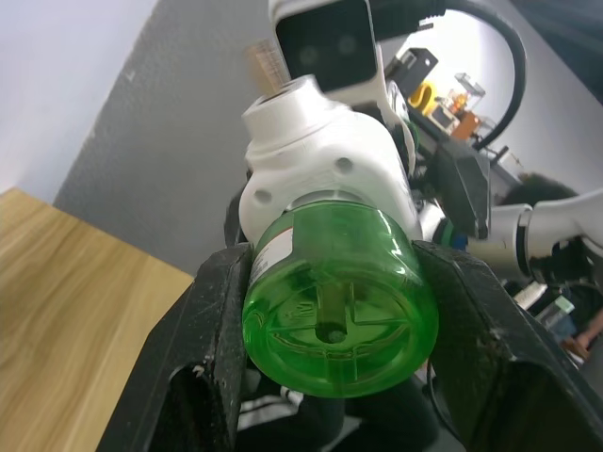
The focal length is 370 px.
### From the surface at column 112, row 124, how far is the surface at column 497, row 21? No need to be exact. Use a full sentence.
A string stretched from the surface at column 112, row 124 to the surface at column 497, row 21 would measure 668 millimeters.

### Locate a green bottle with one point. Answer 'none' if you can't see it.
column 337, row 306

